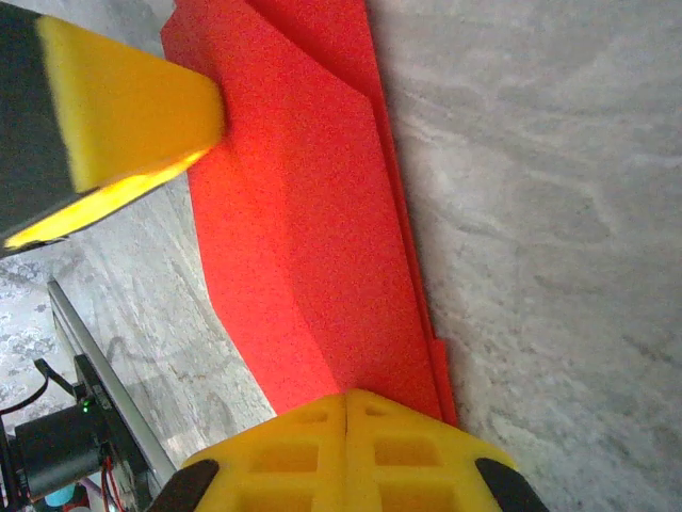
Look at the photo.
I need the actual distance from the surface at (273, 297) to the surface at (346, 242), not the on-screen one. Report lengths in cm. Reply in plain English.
A string stretched from the surface at (273, 297) to the surface at (346, 242) would measure 3.5 centimetres.
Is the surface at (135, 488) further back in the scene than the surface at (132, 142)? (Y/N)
Y
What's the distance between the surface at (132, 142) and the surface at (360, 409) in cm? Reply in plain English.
The straight-line distance between the surface at (132, 142) and the surface at (360, 409) is 7.6 centimetres.
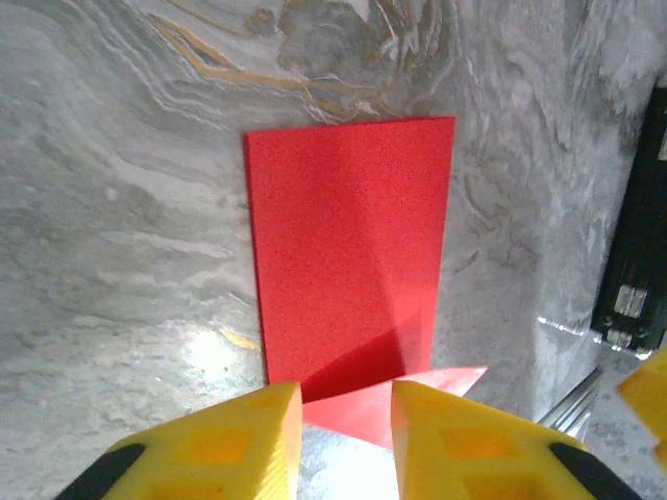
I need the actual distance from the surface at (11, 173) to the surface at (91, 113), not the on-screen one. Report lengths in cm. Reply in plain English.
A string stretched from the surface at (11, 173) to the surface at (91, 113) would measure 1.9 centimetres.
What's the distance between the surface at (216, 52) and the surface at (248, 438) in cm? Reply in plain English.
The straight-line distance between the surface at (216, 52) and the surface at (248, 438) is 8.7 centimetres.
